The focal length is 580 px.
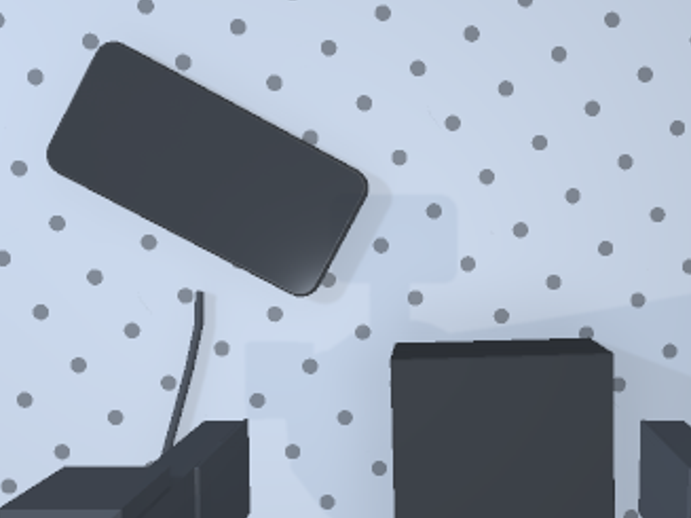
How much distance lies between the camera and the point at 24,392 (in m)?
0.326

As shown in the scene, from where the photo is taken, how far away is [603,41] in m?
0.276

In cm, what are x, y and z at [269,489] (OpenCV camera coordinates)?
(-3.7, 11.9, 31.1)

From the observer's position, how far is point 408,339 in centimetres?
29.7

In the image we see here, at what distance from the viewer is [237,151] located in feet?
0.973

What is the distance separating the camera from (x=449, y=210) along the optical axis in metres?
0.291

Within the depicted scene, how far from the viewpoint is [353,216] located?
0.291m

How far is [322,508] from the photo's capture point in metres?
0.307

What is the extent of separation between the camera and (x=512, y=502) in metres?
0.253

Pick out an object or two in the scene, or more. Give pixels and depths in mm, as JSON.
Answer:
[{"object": "phone", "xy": [206, 170], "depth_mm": 299}, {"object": "box", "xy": [503, 447], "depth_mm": 253}]

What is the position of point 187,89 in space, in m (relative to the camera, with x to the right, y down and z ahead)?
(-0.073, -0.081, 0.299)
